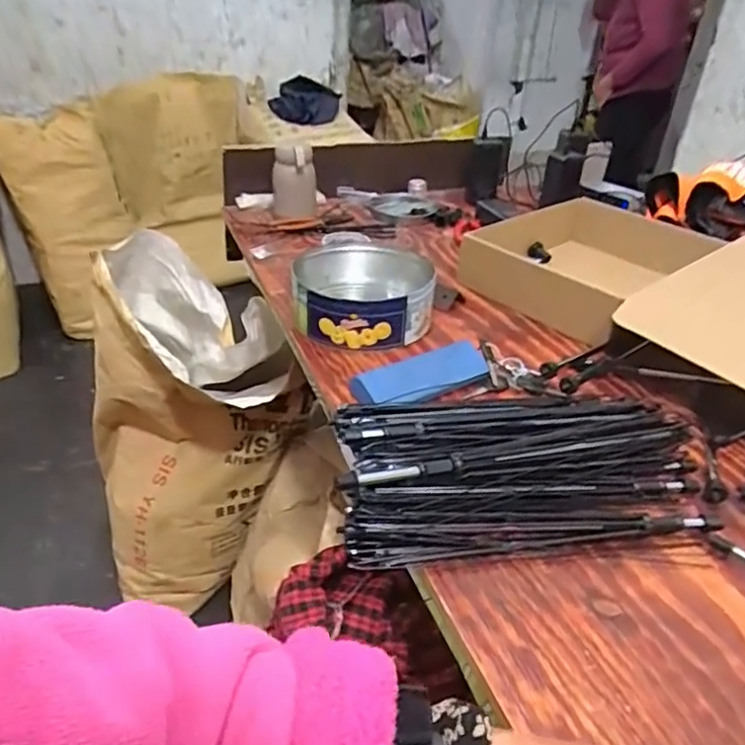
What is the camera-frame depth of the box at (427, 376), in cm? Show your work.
Edges: (354, 399), (483, 356)
Physical span across the line of sight ≈ 15.4 cm
Span in the image = sqrt((483 - 354)^2 + (399 - 356)^2) = 136 px
Focal length ≈ 610 px
Distance from the camera = focal length * physical span / span in the image = 610 * 15.4 / 136 = 69.1 cm
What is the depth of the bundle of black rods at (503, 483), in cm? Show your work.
Edges: (340, 490), (692, 461)
Physical span across the line of sight ≈ 33.2 cm
Span in the image = sqrt((692 - 340)^2 + (490 - 461)^2) = 353 px
Distance from the camera = focal length * physical span / span in the image = 610 * 33.2 / 353 = 57.4 cm
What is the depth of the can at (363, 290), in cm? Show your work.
Edges: (292, 294), (434, 294)
Physical span across the line of sight ≈ 20.4 cm
Span in the image = 434 - 292 = 142 px
Distance from the camera = focal length * physical span / span in the image = 610 * 20.4 / 142 = 87.6 cm
